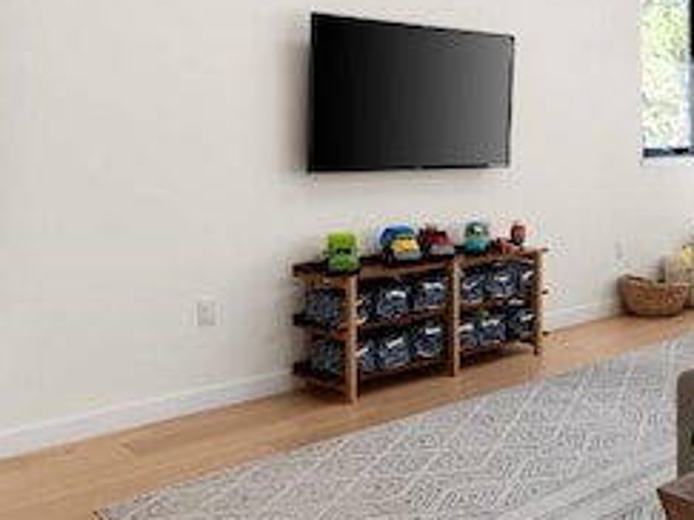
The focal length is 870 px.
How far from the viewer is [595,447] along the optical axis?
11.8 ft

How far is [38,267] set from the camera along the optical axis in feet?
12.8

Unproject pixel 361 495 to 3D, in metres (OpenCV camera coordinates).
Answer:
(0.07, 0.83, 3.30)

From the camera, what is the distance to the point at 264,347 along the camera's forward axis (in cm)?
451

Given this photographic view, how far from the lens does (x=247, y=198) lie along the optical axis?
436 cm

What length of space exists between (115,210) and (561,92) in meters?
2.93

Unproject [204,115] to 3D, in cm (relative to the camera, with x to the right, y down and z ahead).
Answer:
(-65, -69, 419)

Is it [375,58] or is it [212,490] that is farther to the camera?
[375,58]

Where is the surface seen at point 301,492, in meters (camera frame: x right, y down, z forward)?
(-0.14, 0.82, 3.36)

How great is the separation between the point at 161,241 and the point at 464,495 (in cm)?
182

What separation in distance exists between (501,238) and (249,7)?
207 centimetres

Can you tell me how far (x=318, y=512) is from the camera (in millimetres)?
3186

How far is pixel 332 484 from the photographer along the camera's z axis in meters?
3.41

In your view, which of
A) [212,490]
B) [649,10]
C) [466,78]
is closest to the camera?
[212,490]

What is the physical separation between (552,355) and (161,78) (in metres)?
2.64

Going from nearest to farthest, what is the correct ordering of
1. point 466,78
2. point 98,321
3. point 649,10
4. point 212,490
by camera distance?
point 212,490 < point 98,321 < point 466,78 < point 649,10

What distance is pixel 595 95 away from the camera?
224 inches

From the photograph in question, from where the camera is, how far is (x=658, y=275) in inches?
242

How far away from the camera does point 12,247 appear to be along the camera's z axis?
3845mm

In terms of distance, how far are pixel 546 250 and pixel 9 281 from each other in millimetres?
2923

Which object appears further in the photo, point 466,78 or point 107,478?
point 466,78

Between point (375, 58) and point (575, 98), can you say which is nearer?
point (375, 58)

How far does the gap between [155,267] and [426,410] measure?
55.3 inches
